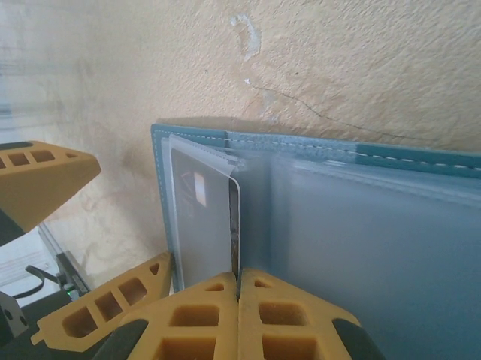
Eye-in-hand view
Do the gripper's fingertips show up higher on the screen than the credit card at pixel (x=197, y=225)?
No.
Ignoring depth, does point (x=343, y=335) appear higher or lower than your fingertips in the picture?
Point (x=343, y=335) is lower in the picture.
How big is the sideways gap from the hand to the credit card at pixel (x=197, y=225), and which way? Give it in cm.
Maybe 1.9cm left.
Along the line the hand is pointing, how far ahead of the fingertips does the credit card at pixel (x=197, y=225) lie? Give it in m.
Something like 0.039m.
